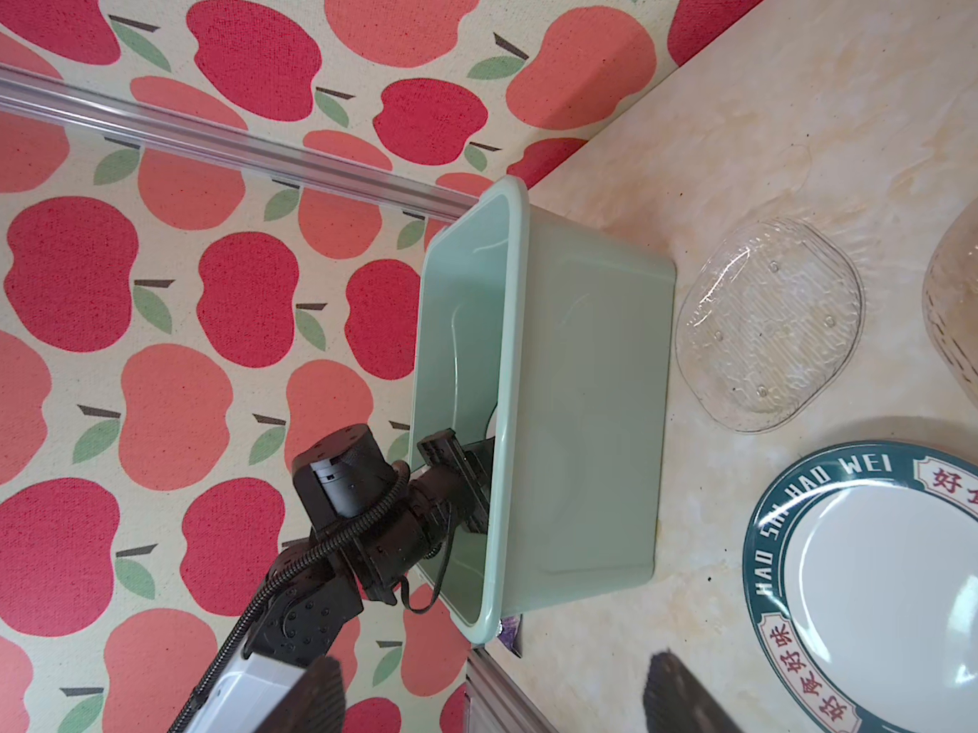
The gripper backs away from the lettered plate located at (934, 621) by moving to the left.
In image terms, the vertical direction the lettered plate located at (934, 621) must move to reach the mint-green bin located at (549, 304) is up.
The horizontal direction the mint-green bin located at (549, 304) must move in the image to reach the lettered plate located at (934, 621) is right.
